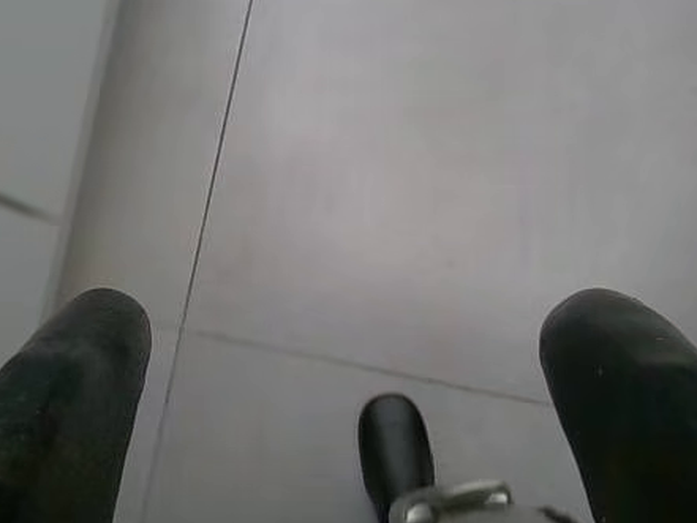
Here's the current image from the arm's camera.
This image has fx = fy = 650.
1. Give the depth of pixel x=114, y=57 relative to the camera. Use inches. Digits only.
27.0
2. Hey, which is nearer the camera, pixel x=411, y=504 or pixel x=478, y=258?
pixel x=411, y=504
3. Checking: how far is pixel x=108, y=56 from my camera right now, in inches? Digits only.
26.3
